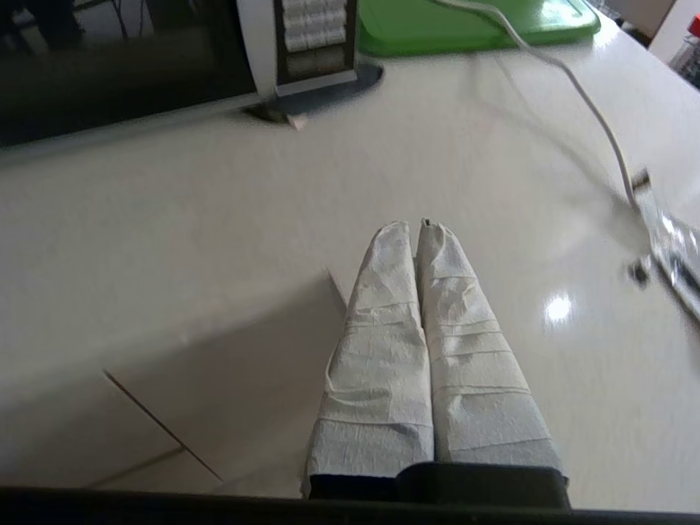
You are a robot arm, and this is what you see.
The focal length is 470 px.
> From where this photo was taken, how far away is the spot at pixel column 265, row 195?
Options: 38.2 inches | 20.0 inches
20.0 inches
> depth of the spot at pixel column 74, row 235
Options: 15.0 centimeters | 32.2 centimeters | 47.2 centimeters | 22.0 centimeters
47.2 centimeters
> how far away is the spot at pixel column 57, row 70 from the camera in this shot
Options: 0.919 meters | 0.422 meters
0.422 meters
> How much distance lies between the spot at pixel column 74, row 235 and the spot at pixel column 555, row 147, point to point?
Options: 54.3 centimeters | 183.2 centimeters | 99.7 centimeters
54.3 centimeters
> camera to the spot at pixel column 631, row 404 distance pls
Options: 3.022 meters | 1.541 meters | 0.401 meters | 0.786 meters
0.401 meters
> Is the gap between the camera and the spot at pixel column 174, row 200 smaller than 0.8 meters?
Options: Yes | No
Yes
